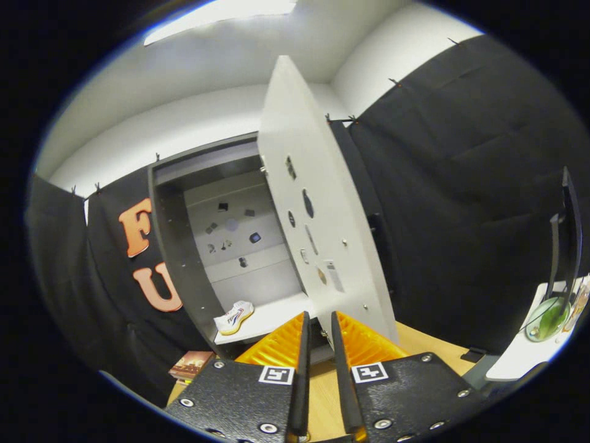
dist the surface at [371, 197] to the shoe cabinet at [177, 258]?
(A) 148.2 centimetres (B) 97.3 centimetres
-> B
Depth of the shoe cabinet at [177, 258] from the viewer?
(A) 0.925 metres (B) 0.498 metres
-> B
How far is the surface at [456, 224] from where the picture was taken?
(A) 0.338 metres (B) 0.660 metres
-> B
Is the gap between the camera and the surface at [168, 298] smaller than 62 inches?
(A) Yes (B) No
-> A
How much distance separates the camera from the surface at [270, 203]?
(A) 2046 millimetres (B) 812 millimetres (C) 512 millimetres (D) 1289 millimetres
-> B
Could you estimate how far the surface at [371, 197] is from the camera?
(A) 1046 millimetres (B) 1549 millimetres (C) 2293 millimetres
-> A
